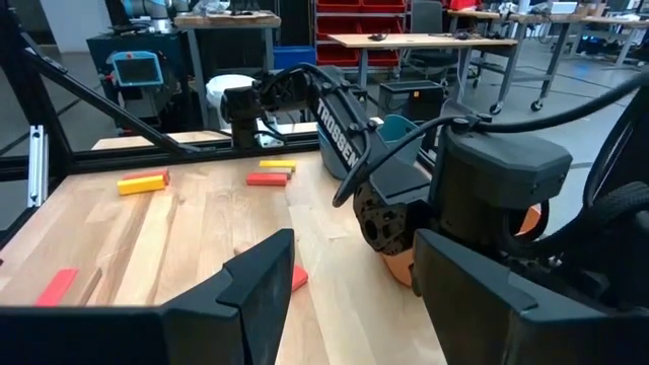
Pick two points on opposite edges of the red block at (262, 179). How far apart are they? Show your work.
Real size ≈ 7.7 cm
Edges: (246, 179), (287, 179)
Size in the image = 287 - 246 = 41 px
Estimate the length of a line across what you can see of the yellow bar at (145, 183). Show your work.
Real size ≈ 7.9 cm
Edges: (118, 188), (164, 181)
Size in the image = sqrt((164 - 118)^2 + (188 - 181)^2) = 47 px
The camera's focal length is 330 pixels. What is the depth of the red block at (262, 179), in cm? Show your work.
Distance = focal length * real size / size in the image = 330 * 7.7 / 41 = 62.0 cm
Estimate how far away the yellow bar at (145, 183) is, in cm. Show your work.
Distance = focal length * real size / size in the image = 330 * 7.9 / 47 = 55.5 cm
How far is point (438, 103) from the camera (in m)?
2.662
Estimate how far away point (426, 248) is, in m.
0.096
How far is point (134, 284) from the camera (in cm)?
41.2
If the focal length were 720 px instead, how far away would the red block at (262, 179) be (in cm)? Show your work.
Distance = focal length * real size / size in the image = 720 * 7.7 / 41 = 135.2 cm
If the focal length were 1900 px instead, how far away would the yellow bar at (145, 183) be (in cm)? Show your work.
Distance = focal length * real size / size in the image = 1900 * 7.9 / 47 = 319.4 cm
